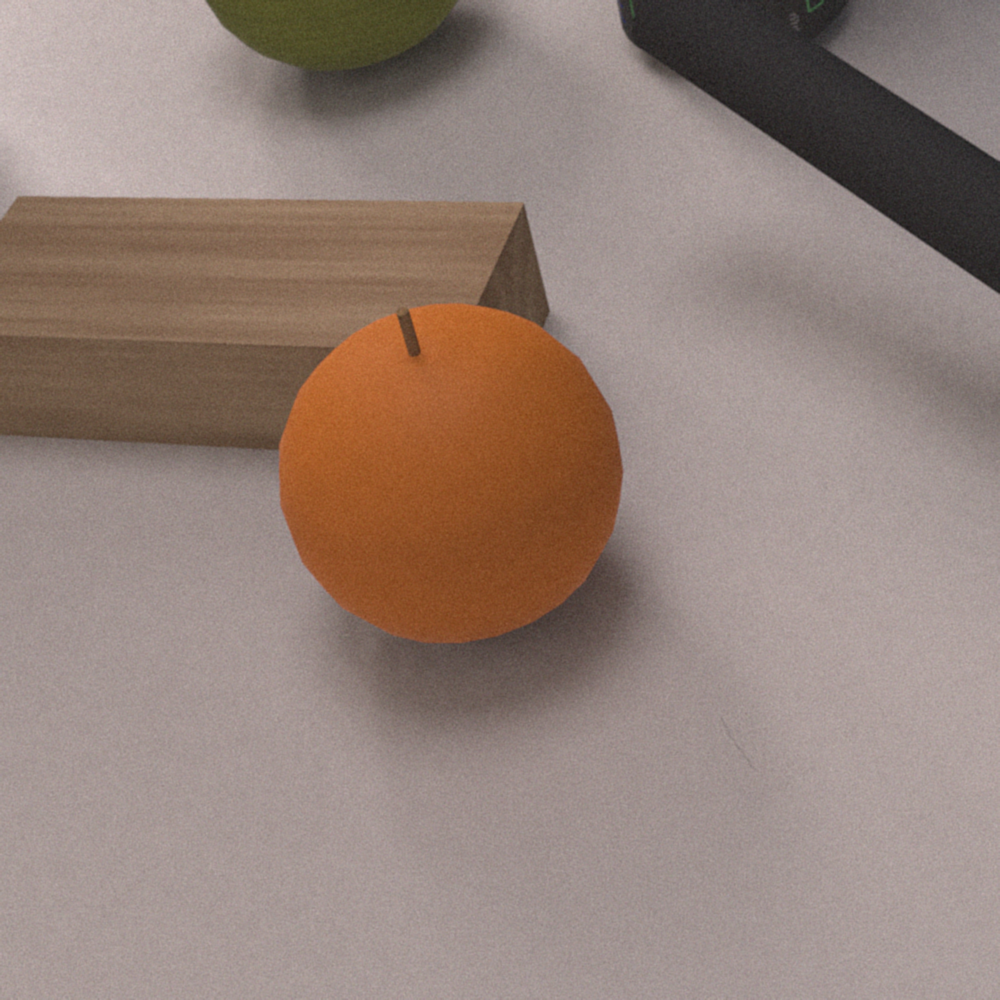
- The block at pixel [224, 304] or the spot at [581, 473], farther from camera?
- For the block at pixel [224, 304] versus the spot at [581, 473], the deeper object is the block at pixel [224, 304].
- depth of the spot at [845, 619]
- The distance from the camera to the spot at [845, 619] comes out to 45.0 cm.
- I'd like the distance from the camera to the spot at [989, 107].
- The picture puts the spot at [989, 107] at a depth of 56.4 cm.
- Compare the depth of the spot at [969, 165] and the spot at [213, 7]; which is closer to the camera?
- Comparing how far the spot at [969, 165] and the spot at [213, 7] are from the camera, the nearer is the spot at [969, 165].
